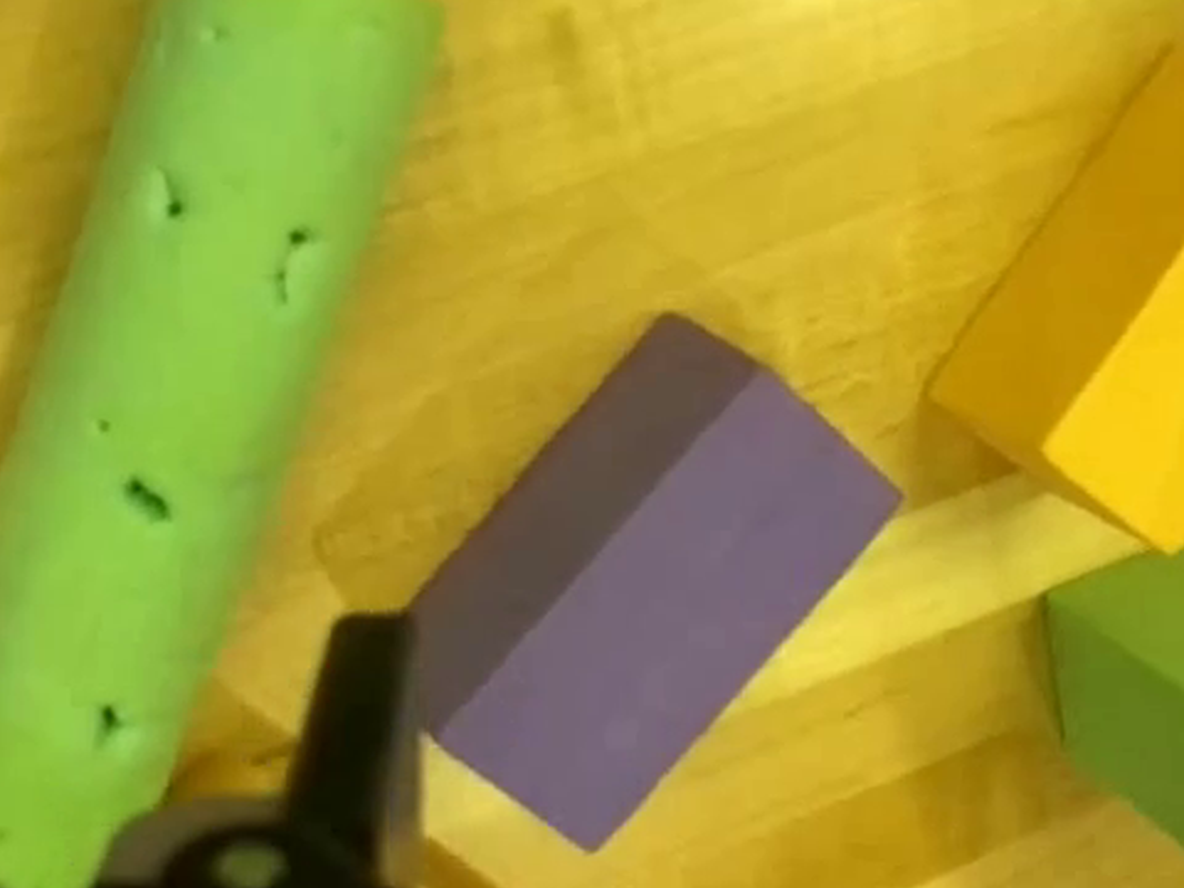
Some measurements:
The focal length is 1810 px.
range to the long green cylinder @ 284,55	23 cm
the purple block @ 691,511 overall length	7 cm
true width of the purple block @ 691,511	5 cm
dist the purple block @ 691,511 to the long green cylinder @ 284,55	9 cm
